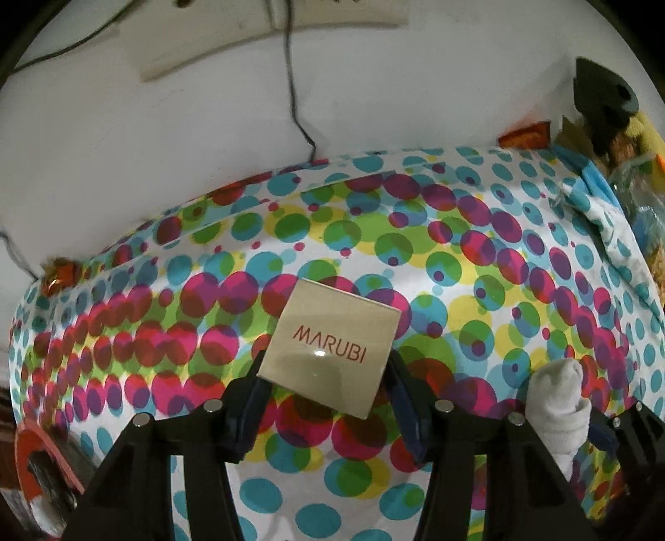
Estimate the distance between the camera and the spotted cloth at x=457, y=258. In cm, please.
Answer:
15.1 centimetres
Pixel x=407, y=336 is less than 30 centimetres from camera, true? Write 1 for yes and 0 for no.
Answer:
1
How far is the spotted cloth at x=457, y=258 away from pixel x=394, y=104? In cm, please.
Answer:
12.6 centimetres
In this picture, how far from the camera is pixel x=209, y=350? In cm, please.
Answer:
13.8 centimetres
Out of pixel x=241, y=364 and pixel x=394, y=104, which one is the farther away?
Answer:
pixel x=394, y=104
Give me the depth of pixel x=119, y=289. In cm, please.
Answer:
16.2 centimetres
